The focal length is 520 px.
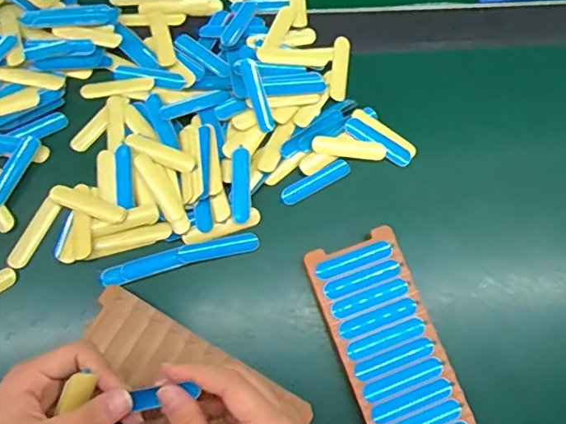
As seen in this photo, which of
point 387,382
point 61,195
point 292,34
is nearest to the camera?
point 387,382

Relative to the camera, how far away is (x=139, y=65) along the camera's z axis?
45.4cm

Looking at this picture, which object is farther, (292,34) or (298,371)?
(292,34)

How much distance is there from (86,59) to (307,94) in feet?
0.623

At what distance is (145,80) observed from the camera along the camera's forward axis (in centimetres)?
44.5

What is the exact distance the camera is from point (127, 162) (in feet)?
1.396

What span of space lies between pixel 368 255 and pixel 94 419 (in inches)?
8.61

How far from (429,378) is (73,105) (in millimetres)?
361

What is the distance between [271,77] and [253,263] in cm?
15.8

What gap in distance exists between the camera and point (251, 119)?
439 millimetres

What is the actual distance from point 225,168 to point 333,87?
121mm

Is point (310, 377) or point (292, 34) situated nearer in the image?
point (310, 377)

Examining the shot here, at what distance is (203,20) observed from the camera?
476 mm

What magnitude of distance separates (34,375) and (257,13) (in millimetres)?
344

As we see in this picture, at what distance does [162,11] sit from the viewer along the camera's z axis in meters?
0.476

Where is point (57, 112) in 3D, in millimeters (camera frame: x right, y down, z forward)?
(-187, -83, 440)

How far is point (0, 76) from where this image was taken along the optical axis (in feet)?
1.453

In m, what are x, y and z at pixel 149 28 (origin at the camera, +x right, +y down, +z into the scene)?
(-0.119, -0.165, 0.471)

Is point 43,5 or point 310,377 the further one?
point 43,5

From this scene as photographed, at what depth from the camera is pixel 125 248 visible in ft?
1.361

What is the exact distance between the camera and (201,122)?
0.434 m

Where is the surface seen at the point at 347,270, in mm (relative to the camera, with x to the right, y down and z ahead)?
(50, 45, 401)

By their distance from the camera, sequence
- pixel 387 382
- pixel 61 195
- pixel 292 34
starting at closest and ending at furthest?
pixel 387 382, pixel 61 195, pixel 292 34
